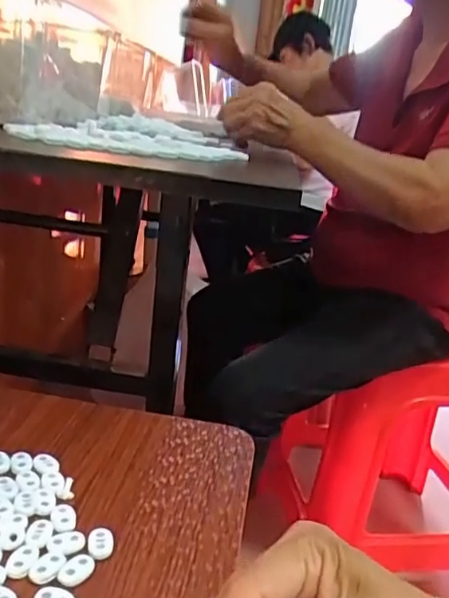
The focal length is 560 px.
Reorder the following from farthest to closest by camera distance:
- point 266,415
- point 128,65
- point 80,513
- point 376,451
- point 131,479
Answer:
point 128,65, point 376,451, point 266,415, point 131,479, point 80,513

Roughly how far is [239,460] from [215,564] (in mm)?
123

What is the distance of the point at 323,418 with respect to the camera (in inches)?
48.97

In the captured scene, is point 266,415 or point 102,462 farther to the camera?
point 266,415

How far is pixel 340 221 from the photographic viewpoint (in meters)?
0.861

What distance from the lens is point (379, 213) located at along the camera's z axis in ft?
2.291

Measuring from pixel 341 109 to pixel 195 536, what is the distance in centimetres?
86.6

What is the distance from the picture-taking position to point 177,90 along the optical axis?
2574mm

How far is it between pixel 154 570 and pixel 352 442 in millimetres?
615

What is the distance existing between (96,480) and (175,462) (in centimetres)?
6.5

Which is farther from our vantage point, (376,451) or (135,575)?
(376,451)

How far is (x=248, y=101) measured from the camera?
0.770 meters

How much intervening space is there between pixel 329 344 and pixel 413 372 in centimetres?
14.9

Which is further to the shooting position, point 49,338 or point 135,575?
point 49,338

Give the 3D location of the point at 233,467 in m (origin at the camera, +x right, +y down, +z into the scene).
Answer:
(0.007, 0.138, 0.453)

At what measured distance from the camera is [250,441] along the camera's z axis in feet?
1.602

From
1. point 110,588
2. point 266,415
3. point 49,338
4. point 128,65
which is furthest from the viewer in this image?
point 49,338

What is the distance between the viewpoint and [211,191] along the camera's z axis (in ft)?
1.499

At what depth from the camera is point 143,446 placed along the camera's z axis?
0.457m

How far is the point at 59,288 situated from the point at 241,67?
3.187 feet

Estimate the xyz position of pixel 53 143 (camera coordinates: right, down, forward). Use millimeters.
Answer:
(-164, -150, 547)

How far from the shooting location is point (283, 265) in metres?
1.064

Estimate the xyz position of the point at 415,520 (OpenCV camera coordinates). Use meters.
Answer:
(0.413, 0.479, 1.190)
